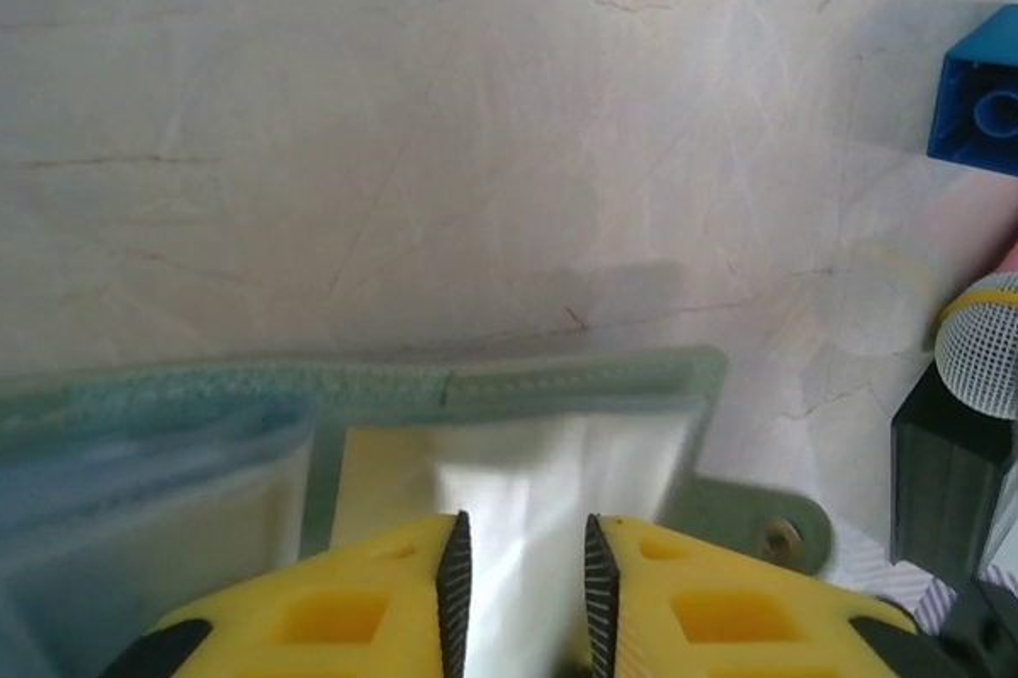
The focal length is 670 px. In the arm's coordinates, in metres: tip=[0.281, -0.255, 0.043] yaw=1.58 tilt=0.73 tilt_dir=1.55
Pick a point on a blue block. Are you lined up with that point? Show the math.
Blue block: pixel (1006, 101)
Going straight down, the gripper lands at: (468, 498)
Error right in the image ~ 0.171 m
Error up in the image ~ 0.038 m
Image right, in the arm's axes = (cos(yaw), sin(yaw)) = (cos(1.58), sin(1.58)) = (-0.009, 1.000)
Image up, in the arm's axes = (-sin(yaw), cos(yaw)) = (-1.000, -0.009)
Move = error right * image right + error up * image up = 0.171 * (-0.009, 1.000) + 0.038 * (-1.000, -0.009) = (-0.040, 0.171) m
New position = tip + move = (0.281, -0.255) + (-0.040, 0.171) = (0.241, -0.084) m
Length of the move = sqrt((-0.040)**2 + 0.171**2) = 0.176 m
Lined up (within 0.02 m)? 0.176 >= 0.02, so no
